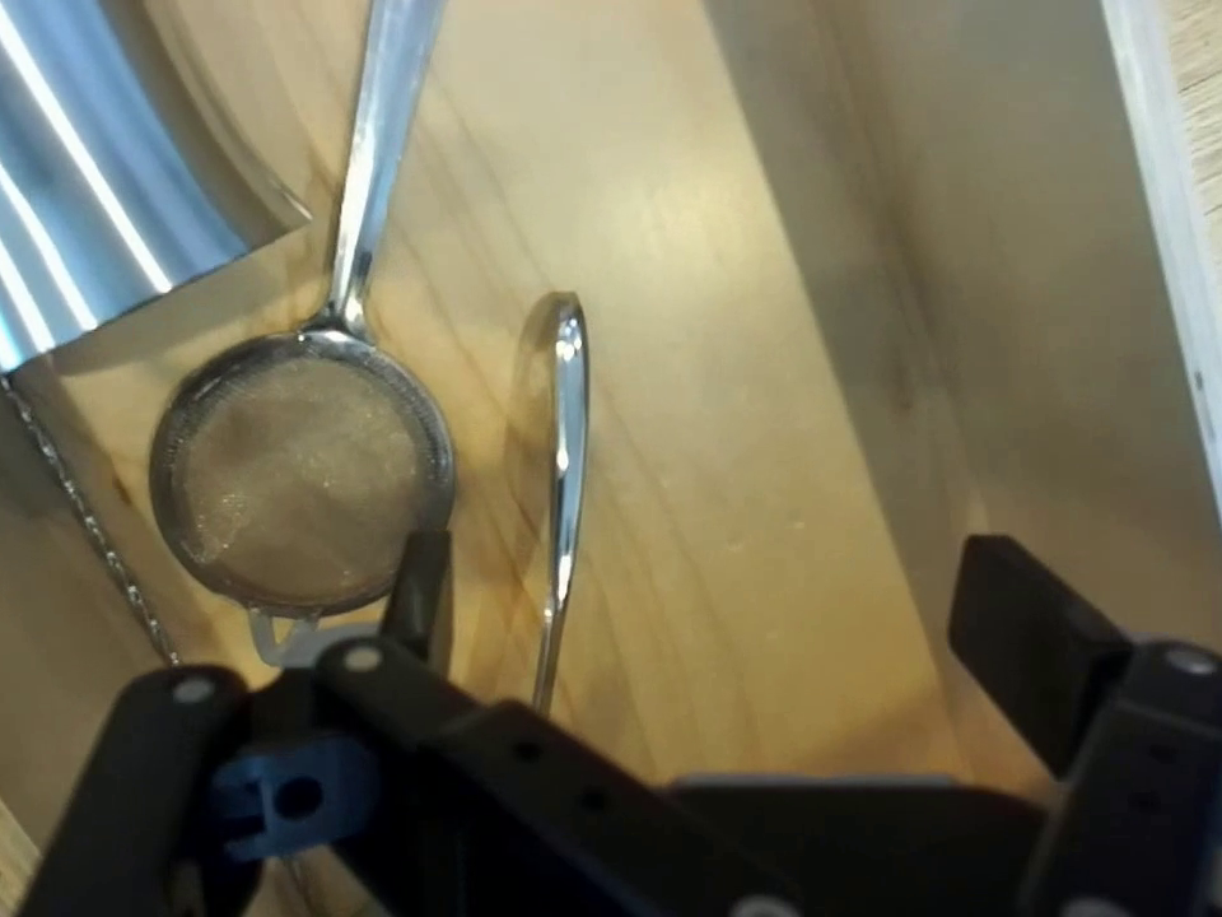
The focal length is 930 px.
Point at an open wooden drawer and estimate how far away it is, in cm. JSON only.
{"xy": [1183, 320], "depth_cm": 19.7}
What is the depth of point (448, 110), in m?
0.23
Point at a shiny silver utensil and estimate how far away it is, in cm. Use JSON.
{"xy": [568, 473], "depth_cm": 26.0}
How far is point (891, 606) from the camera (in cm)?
29.9
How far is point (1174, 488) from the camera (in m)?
0.22
